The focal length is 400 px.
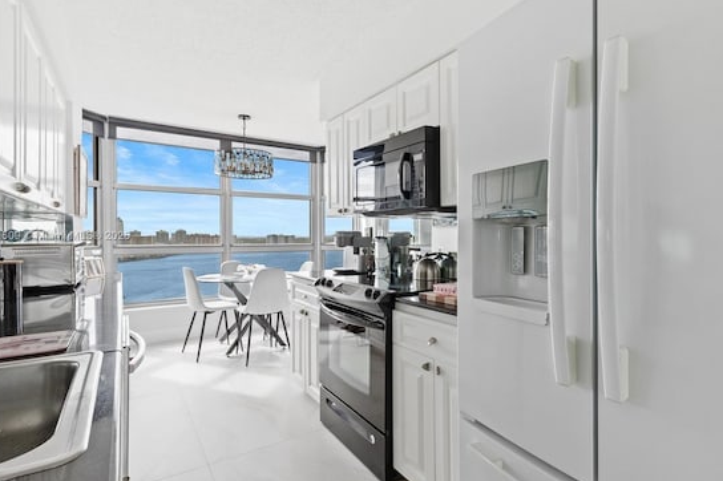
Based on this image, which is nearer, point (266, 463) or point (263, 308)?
point (266, 463)

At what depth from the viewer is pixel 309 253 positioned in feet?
20.7

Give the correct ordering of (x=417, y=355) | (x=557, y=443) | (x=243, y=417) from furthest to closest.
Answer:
(x=243, y=417) > (x=417, y=355) > (x=557, y=443)

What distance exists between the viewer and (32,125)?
5.78 feet

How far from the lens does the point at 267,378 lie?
3.67m

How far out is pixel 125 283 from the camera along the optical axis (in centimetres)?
483

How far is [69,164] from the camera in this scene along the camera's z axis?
3084 millimetres

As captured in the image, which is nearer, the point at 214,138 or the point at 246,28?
the point at 246,28

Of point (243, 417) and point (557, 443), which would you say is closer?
point (557, 443)

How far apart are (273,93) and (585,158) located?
350cm

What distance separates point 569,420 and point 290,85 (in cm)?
348

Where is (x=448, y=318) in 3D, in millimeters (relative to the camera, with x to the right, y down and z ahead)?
(361, 319, 1645)

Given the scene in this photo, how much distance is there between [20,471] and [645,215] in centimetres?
118

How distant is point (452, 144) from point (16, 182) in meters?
1.76

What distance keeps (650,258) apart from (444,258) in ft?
5.11

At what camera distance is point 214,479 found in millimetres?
2183

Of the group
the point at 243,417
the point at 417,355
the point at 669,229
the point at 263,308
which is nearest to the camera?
the point at 669,229

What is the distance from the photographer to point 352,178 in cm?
306

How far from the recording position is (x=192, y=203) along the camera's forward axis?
5470 mm

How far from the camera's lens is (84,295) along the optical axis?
2.57m

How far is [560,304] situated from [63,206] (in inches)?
114

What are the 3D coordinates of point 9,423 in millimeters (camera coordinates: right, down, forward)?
(-882, 460, 1081)

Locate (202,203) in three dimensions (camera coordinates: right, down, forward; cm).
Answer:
(-211, -49, 556)
